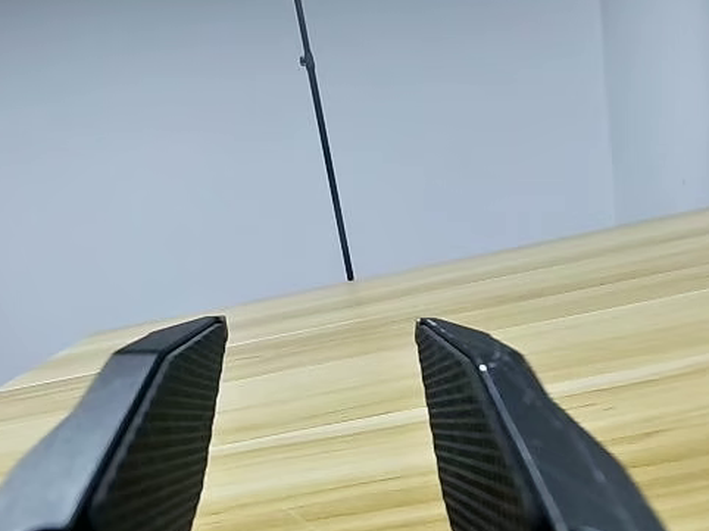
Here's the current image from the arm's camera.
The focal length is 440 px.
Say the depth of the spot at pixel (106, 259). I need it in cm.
about 156 centimeters

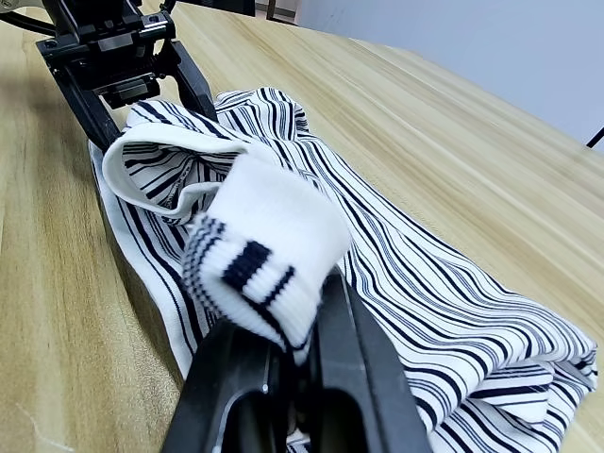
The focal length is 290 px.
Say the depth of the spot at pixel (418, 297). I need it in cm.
about 18 centimeters

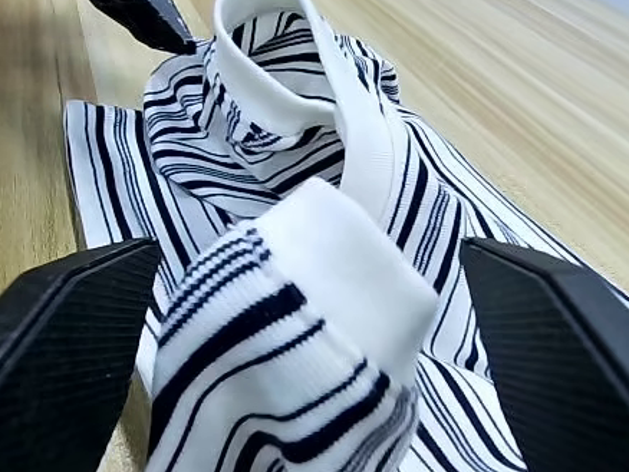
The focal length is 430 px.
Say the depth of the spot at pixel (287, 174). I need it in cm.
about 18 centimeters

